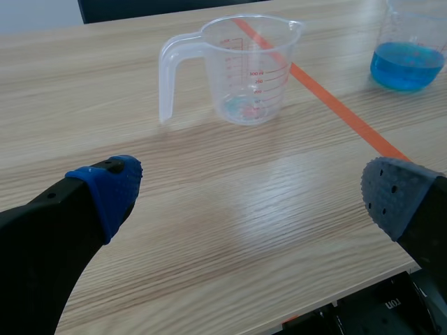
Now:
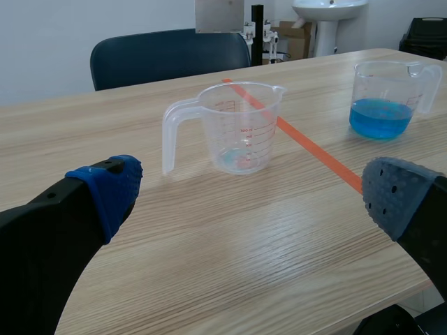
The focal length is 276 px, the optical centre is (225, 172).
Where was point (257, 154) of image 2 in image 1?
[266, 103]
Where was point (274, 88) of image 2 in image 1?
[290, 23]
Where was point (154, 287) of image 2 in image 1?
[150, 246]
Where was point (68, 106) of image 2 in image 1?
[53, 40]
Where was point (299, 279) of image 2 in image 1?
[308, 243]
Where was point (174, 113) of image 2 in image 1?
[172, 50]
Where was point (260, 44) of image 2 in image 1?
out of view
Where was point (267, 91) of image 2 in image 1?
[282, 29]
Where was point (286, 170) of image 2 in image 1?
[296, 122]
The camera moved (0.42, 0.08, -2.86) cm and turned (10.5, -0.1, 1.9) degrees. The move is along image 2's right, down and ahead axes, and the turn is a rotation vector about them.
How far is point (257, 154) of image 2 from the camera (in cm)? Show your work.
Match in image 1: (266, 103)
Lens distortion: small
Without the rotation = (266, 103) rotated by (-10.5, 0.1, -1.9) degrees = (264, 154)
Parallax in x = 264 - 257 = 7 px, too small to triangulate
Estimated depth: about 31.6 cm
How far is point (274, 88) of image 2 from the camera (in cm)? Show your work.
Match in image 1: (290, 23)
Lens distortion: small
Without the rotation = (290, 23) rotated by (-10.5, 0.1, -1.9) degrees = (282, 81)
Parallax in x = 282 - 274 = 8 px, too small to triangulate
Estimated depth: about 31.4 cm
